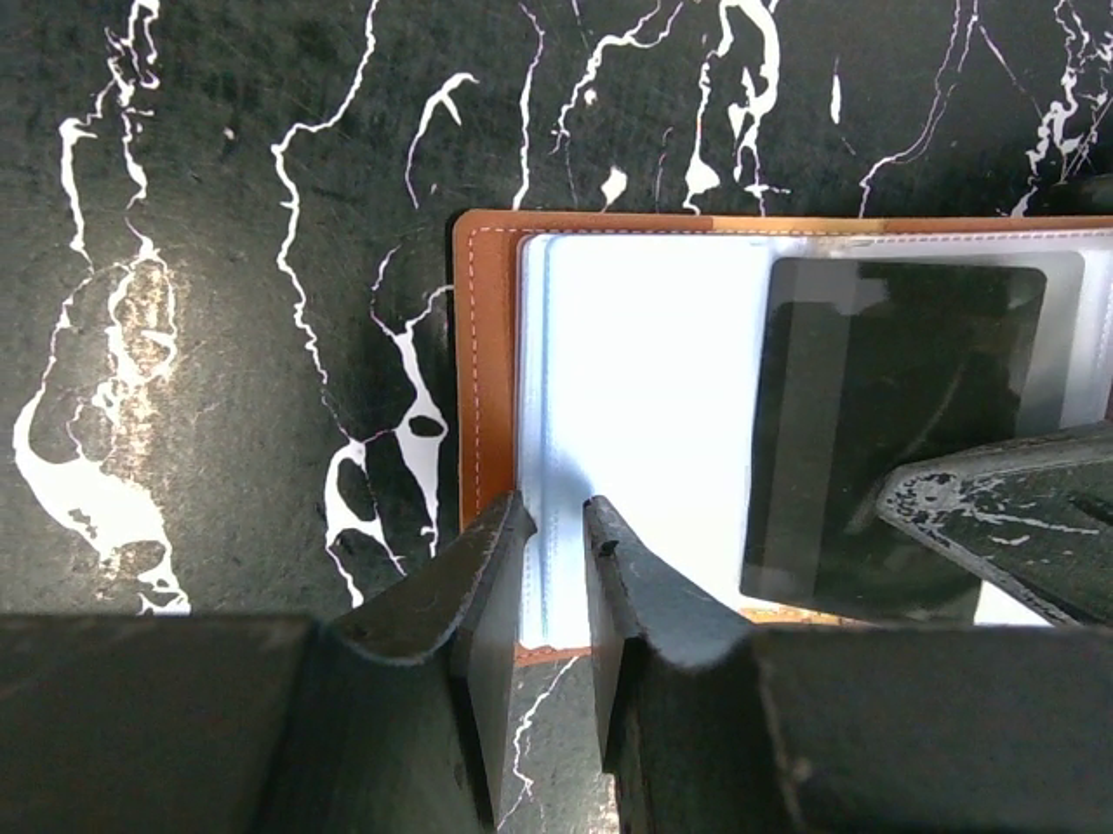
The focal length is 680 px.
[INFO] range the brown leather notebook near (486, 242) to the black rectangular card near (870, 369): 9.0 cm.
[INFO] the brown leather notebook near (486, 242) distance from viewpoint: 13.9 cm.
